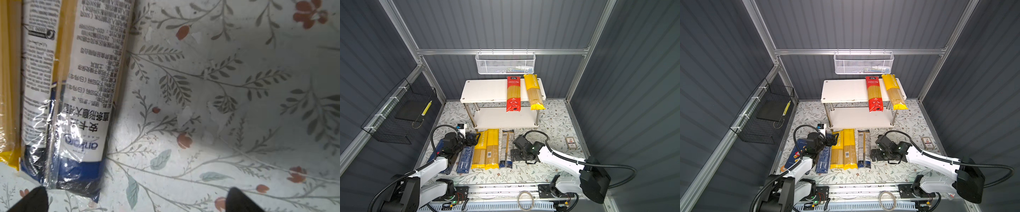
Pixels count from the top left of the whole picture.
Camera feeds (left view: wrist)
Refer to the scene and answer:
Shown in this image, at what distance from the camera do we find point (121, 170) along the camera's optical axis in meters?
0.165

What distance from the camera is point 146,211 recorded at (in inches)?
6.69

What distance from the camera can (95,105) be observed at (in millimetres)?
132

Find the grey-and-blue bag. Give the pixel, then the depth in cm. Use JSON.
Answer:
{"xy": [77, 77], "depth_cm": 12.5}

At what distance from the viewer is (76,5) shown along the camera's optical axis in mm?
115

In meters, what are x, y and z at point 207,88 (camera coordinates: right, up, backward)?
(0.027, 0.013, -0.146)

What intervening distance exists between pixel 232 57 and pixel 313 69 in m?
0.051

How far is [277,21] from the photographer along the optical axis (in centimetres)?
13.4

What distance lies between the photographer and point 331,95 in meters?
0.141

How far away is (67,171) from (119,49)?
0.103 metres

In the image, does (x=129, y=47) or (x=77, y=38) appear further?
(x=129, y=47)

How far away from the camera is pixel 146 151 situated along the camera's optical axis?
6.28 inches

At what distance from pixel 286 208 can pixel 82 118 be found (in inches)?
6.61

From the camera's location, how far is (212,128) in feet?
0.496

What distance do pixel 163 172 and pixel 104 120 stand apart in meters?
0.066

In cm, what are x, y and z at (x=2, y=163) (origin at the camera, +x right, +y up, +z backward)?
(-18.7, -6.1, -17.5)

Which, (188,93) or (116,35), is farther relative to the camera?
(188,93)
